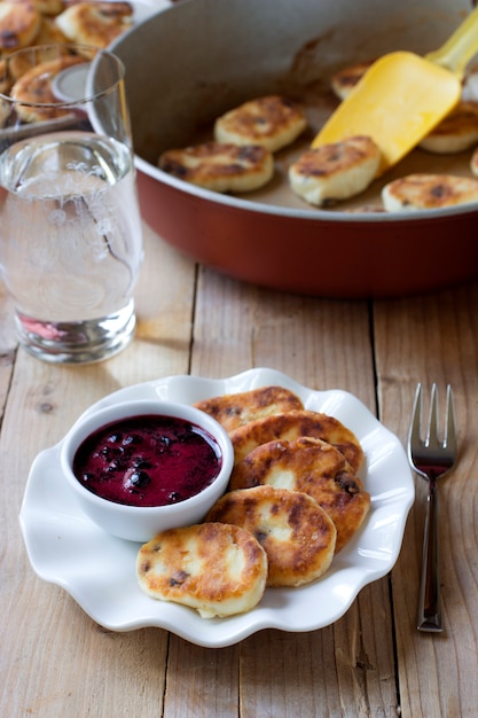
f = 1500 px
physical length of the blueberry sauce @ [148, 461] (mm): 75
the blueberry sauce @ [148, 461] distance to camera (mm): 761
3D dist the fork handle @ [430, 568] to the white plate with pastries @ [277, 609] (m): 0.091
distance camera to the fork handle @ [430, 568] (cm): 76.2
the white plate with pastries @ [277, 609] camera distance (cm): 71.8
